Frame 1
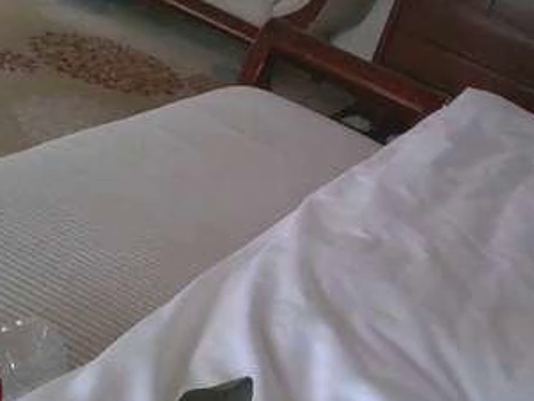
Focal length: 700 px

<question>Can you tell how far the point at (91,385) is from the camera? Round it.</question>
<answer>17 in</answer>
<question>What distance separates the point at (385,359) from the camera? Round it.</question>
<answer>21 in</answer>
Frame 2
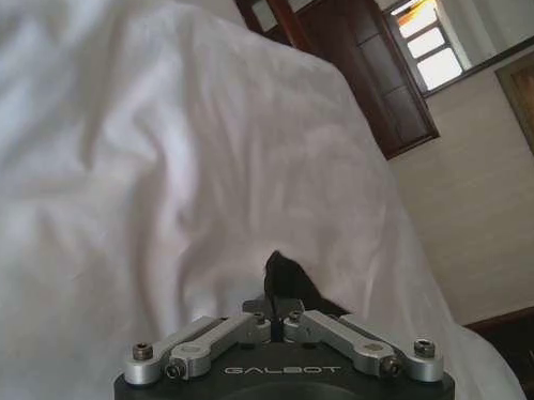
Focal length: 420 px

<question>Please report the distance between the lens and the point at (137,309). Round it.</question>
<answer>7 in</answer>
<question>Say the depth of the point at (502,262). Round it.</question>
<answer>130 in</answer>
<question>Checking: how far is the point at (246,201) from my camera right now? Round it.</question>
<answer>14 in</answer>
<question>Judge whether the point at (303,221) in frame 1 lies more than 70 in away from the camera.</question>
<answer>no</answer>
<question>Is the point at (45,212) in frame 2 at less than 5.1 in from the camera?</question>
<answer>no</answer>
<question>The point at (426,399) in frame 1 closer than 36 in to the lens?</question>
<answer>yes</answer>
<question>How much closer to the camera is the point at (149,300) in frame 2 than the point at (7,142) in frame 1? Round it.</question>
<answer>71 in</answer>
